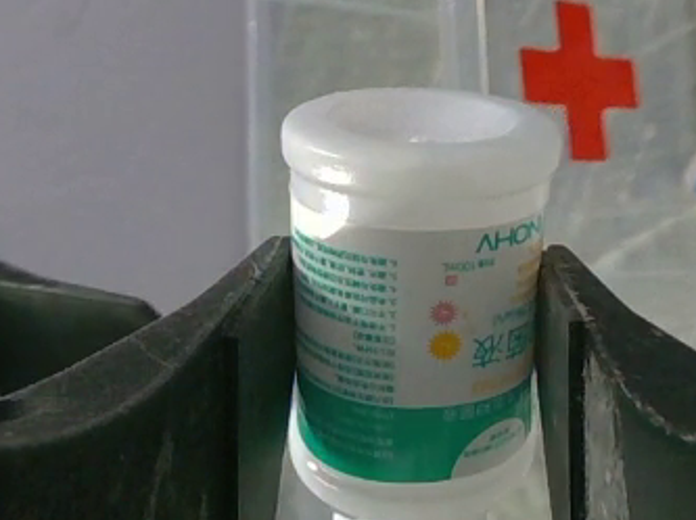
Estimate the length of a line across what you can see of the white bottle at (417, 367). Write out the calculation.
Physical size ~ 3.8 cm
Endpoints: (299, 367), (531, 367)
Size in the image = 531 - 299 = 232 px
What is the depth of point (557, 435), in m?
0.12
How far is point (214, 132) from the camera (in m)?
0.67
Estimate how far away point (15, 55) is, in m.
0.58
